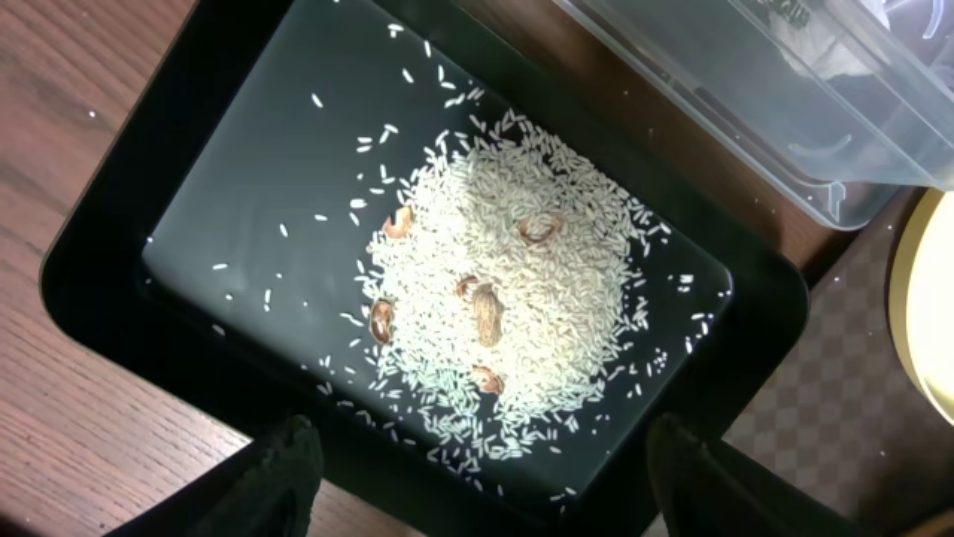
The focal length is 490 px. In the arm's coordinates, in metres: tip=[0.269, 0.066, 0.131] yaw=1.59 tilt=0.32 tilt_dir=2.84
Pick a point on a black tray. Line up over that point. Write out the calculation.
Black tray: at (273, 172)
Going straight down, the gripper lands at: (448, 295)
Offset right in the image ≈ -0.078 m
Offset up in the image ≈ 0.057 m
Image right, in the arm's axes = (cos(yaw), sin(yaw)) = (cos(1.59), sin(1.59)) = (-0.019, 1.000)
Image up, in the arm's axes = (-sin(yaw), cos(yaw)) = (-1.000, -0.019)
Move = offset right × image right + offset up × image up = -0.078 × (-0.019, 1.000) + 0.057 × (-1.000, -0.019) = (-0.056, -0.079) m
Goal = tip + move = (0.269, 0.066) + (-0.056, -0.079) = (0.213, -0.013) m
Length of the move = √((-0.056)² + (-0.079)²) = 0.097 m
Lined up before the move (within 0.02 m)? 0.097 ≥ 0.02, so no
